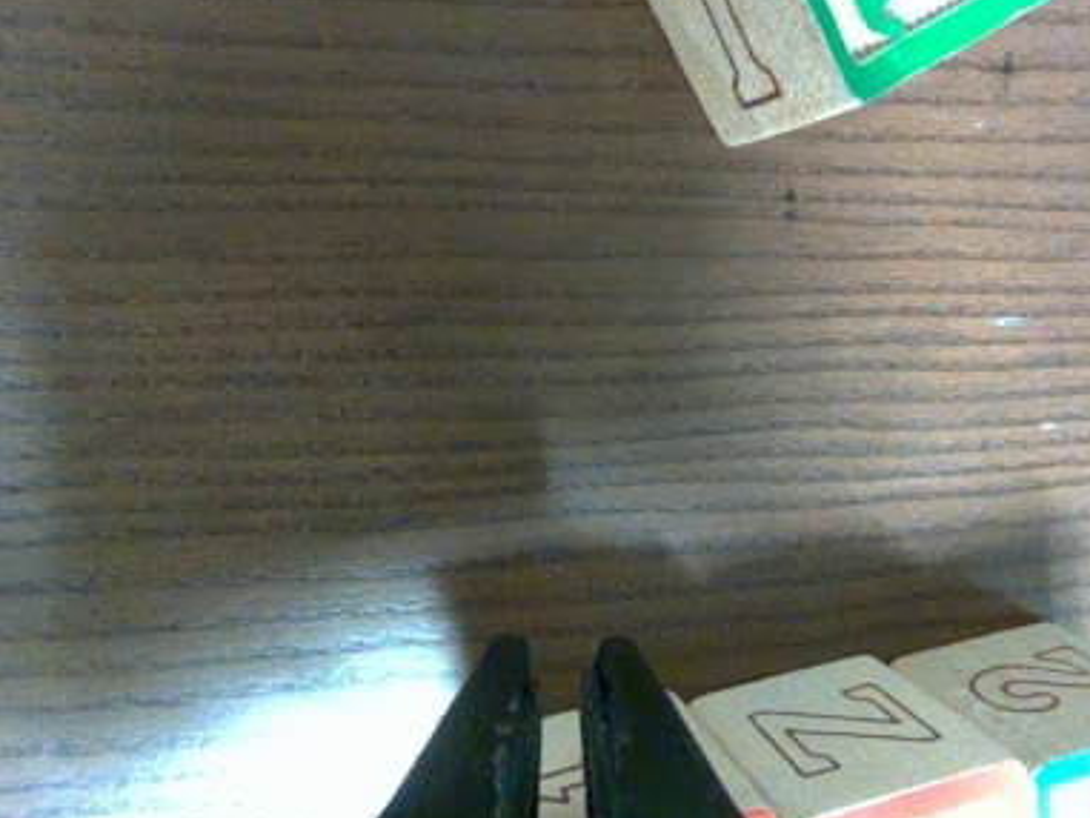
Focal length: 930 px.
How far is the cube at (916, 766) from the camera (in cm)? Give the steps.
True span: about 3.1 cm
Edge pixels: (742, 766), (1022, 766)
Span in pixels = 1022 - 742 = 280 px
Distance from the camera = focal length * true span / span in pixels = 930 * 3.1 / 280 = 10.3 cm
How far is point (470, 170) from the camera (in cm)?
11.2
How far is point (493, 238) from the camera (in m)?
0.11
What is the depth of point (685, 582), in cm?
12.4
